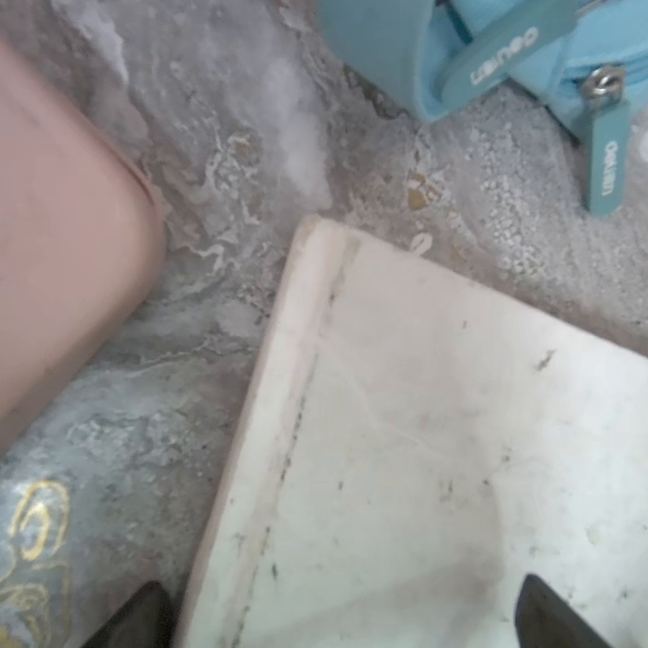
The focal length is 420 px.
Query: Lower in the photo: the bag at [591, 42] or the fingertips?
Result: the fingertips
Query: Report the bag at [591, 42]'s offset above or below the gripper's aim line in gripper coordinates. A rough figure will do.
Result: 11 centimeters up
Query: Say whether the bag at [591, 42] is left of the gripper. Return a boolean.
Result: false
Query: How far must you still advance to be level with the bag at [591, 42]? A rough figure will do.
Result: 5 centimeters
